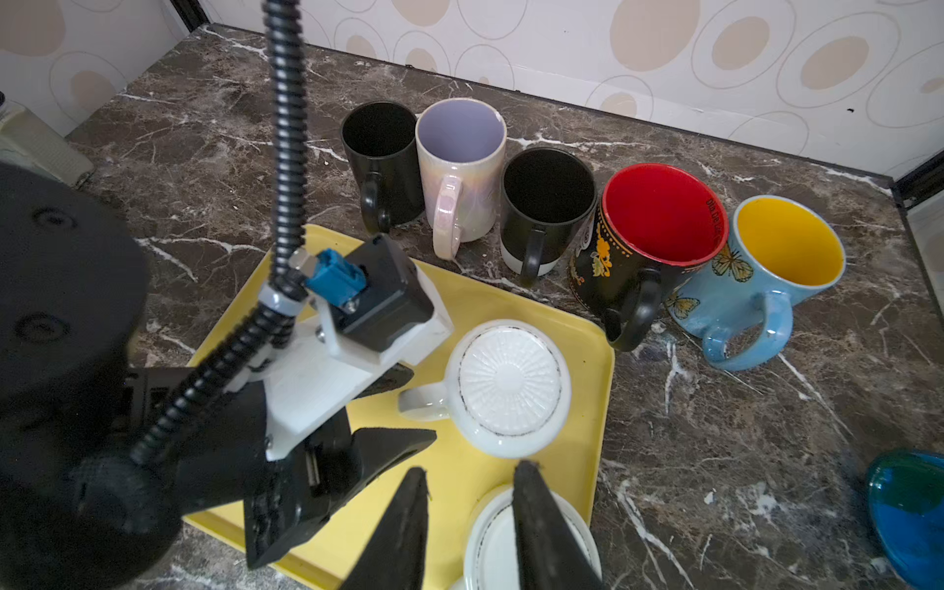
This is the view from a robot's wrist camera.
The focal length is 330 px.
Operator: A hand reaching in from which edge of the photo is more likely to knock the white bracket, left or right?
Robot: left
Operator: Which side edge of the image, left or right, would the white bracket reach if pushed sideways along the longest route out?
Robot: right
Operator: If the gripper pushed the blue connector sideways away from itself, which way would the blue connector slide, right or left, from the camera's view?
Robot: left
